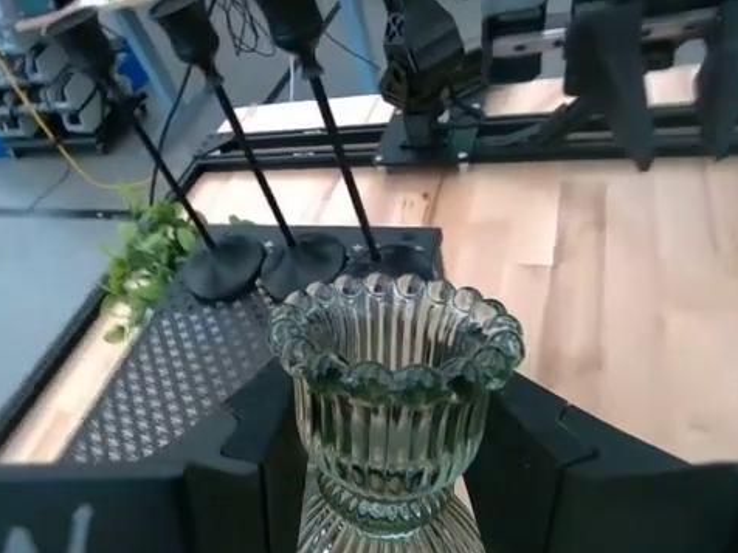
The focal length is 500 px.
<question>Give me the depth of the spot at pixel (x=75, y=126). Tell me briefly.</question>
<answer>Approximately 2.741 metres.</answer>
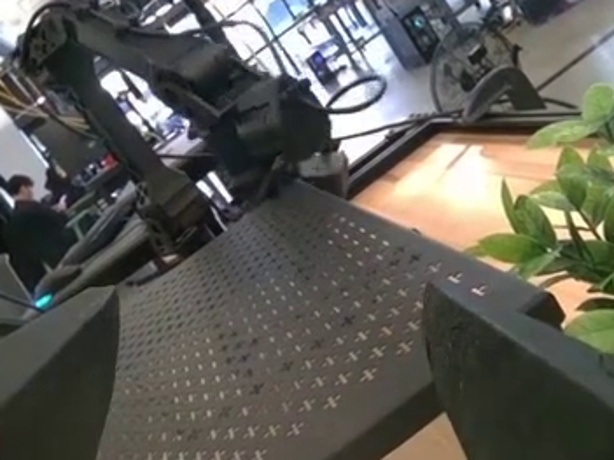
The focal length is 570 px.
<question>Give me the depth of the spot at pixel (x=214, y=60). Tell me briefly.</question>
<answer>Approximately 0.534 metres.</answer>
